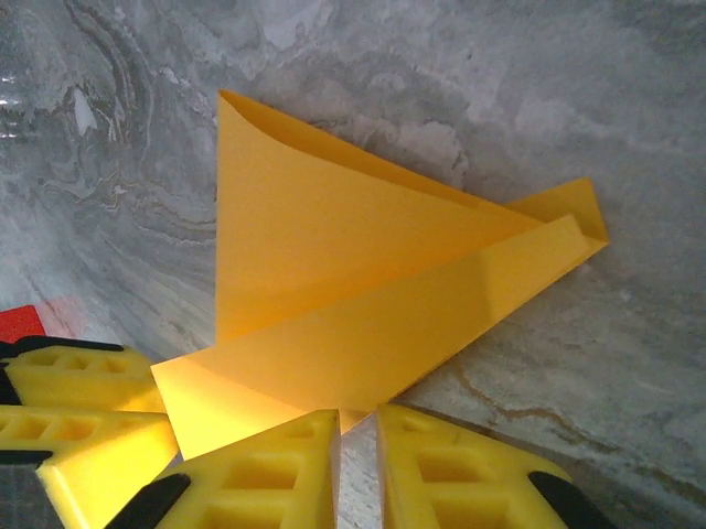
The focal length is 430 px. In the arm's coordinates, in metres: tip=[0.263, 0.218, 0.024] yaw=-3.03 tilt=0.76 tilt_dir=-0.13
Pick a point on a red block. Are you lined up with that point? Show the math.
Red block: at (20, 322)
Where the gripper would land if lowered straight down: (366, 422)
Offset right in the image ≈ -0.350 m
Offset up in the image ≈ -0.067 m (measured in the arm's xy plane; from this camera angle, the point appears above the landing spot)
Image right, in the arm's axes = (cos(yaw), sin(yaw)) = (cos(-3.03), sin(-3.03)) = (-0.994, -0.111)
Image up, in the arm's axes = (-sin(yaw), cos(yaw)) = (0.111, -0.994)
Move = offset right * image right + offset up * image up = -0.350 * (-0.994, -0.111) + (-0.067) * (0.111, -0.994) = (0.340, 0.105) m
Goal = tip + move = (0.263, 0.218) + (0.340, 0.105) = (0.603, 0.323) m
Distance to move = sqrt(0.340^2 + 0.105^2) = 0.356 m
Lined up (within 0.02 m)? 0.356 >= 0.02, so no
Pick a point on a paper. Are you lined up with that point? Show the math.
Paper: at (361, 270)
Where the gripper would land if lowered straight down: (366, 422)
Offset right in the image ≈ -0.003 m
Offset up in the image ≈ 0.035 m
Image right, in the arm's axes = (cos(yaw), sin(yaw)) = (cos(-3.03), sin(-3.03)) = (-0.994, -0.111)
Image up, in the arm's axes = (-sin(yaw), cos(yaw)) = (0.111, -0.994)
Move = offset right * image right + offset up * image up = -0.003 * (-0.994, -0.111) + 0.035 * (0.111, -0.994) = (0.007, -0.034) m
Goal = tip + move = (0.263, 0.218) + (0.007, -0.034) = (0.270, 0.184) m
Distance to move = sqrt(0.007^2 + (-0.034)^2) = 0.035 m
Lined up (within 0.02 m)? 0.035 >= 0.02, so no
